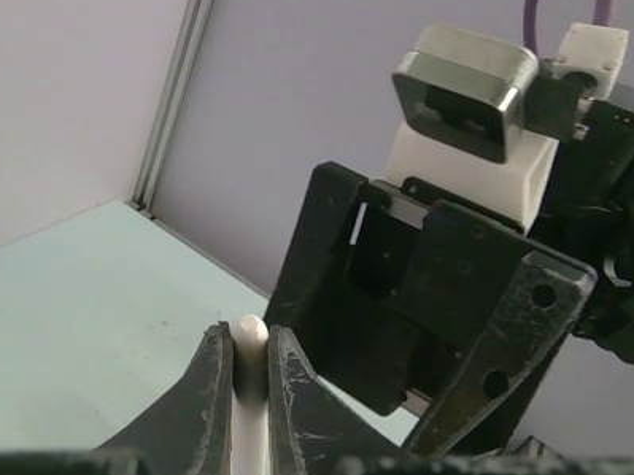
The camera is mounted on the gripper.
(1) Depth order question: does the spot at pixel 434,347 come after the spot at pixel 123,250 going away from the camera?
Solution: No
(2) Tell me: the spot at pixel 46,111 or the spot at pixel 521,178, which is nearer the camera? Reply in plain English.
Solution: Looks like the spot at pixel 521,178.
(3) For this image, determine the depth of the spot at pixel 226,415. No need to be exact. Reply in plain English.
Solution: Depth: 3 inches.
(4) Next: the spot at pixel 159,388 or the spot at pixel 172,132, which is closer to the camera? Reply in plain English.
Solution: I'd say the spot at pixel 159,388.
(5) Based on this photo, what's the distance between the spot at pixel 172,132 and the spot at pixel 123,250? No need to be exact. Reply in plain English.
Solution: Roughly 9 inches in a straight line.
